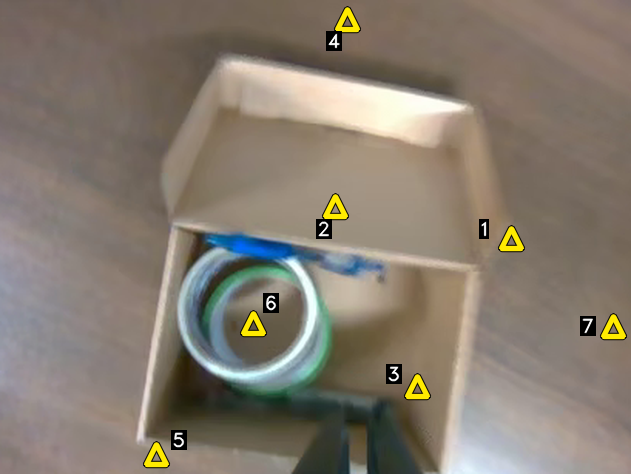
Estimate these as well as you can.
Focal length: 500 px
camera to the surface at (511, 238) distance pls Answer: 41.5cm
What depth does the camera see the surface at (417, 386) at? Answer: 39.6cm
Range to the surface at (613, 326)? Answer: 41.5cm
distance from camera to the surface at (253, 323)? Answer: 40.6cm
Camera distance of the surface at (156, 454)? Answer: 40.0cm
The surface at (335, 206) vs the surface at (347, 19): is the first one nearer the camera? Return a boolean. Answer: true
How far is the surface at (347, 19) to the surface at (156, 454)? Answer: 38.3cm
